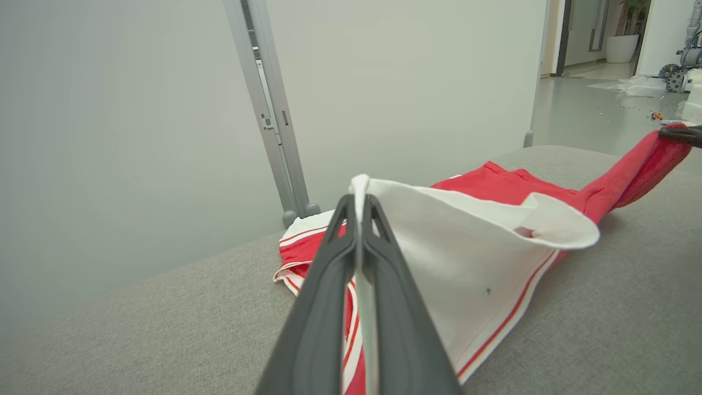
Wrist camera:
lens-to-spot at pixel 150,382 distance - 0.221 m
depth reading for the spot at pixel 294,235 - 0.383 m
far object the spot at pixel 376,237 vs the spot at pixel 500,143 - the spot at pixel 500,143
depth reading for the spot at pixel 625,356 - 0.189 m
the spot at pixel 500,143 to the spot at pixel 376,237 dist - 1.100 m
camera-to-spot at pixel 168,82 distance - 0.527 m
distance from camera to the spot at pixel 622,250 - 0.278 m
